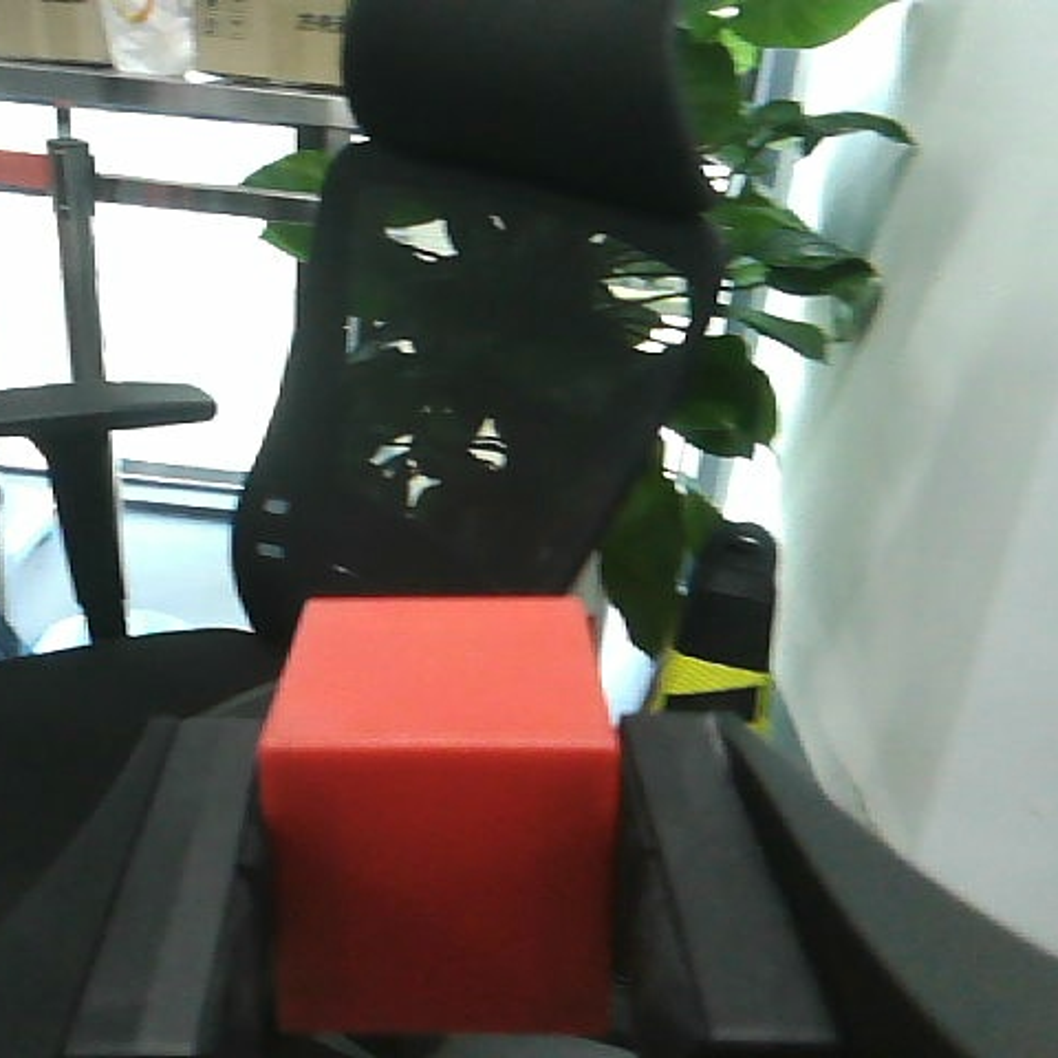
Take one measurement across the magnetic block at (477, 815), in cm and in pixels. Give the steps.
Actual span: about 3.1 cm
Edge pixels: (263, 815), (616, 815)
Apparent span = 616 - 263 = 353 px
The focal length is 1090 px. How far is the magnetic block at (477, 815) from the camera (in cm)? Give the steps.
Distance from the camera = focal length * actual span / apparent span = 1090 * 3.1 / 353 = 9.6 cm
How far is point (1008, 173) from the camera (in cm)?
99.1
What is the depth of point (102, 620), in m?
0.86
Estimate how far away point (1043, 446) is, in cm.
102.4
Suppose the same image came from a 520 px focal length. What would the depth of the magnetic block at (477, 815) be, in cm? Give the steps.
Distance from the camera = focal length * actual span / apparent span = 520 * 3.1 / 353 = 4.6 cm
